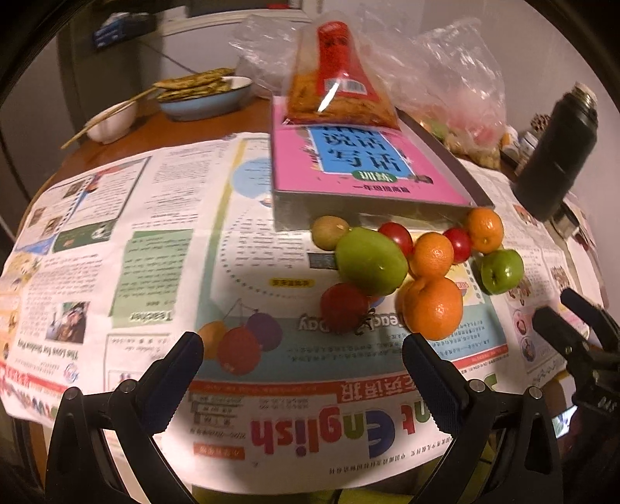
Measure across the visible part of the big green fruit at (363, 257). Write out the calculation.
True size ≈ 4.9 cm
Edge pixels: (338, 241), (401, 282)
Apparent size = sqrt((401 - 338)^2 + (282 - 241)^2) = 75 px
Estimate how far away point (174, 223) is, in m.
0.184
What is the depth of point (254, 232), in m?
0.186
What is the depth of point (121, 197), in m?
0.201
